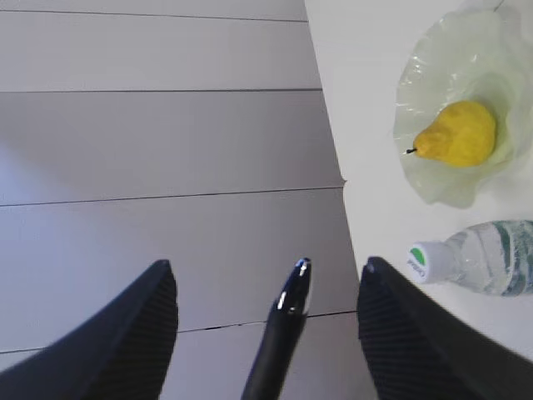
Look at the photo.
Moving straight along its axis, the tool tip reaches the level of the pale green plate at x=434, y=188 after 36 cm.
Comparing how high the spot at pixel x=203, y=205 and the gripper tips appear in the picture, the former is higher.
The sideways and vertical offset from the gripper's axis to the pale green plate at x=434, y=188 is 22 cm to the right and 14 cm down.
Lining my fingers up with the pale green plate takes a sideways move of 22 cm to the right.
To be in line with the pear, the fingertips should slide 22 cm to the right.
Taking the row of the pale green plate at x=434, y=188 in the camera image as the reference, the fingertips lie below it.
